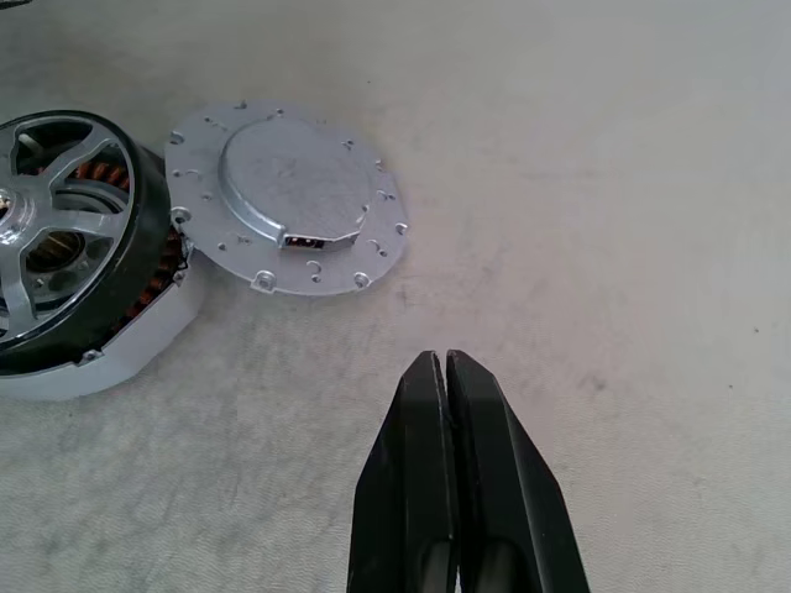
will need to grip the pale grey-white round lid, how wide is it ~9.1 cm
